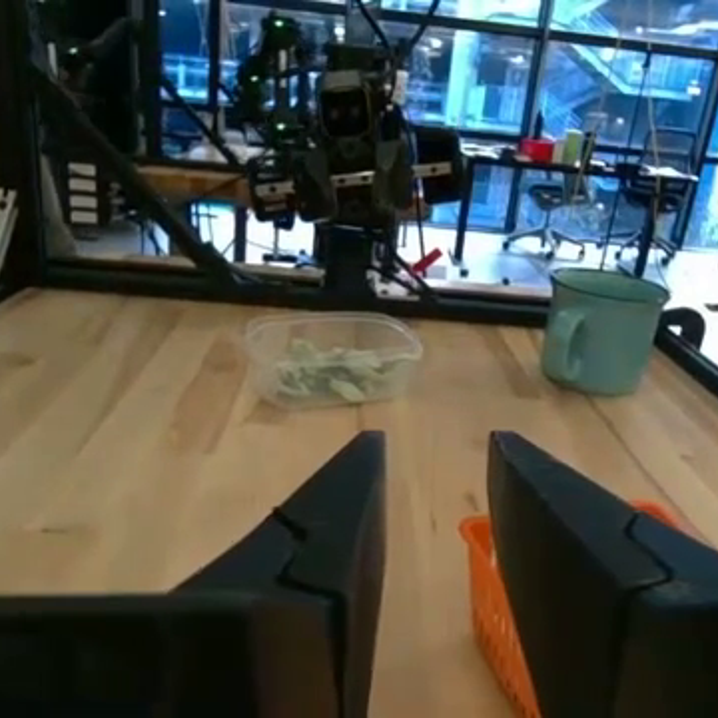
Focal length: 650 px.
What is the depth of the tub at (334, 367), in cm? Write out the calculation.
True size ≈ 13.8 cm
Opposite edges: (252, 363), (422, 357)
Size in the image = √((422 - 252)² + (363 - 357)²) = 170 px
Depth = focal length · true size / size in the image = 650 · 13.8 / 170 = 52.8 cm
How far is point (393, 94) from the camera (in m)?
0.576
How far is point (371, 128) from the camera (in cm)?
55.1
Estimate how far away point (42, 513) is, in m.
0.365
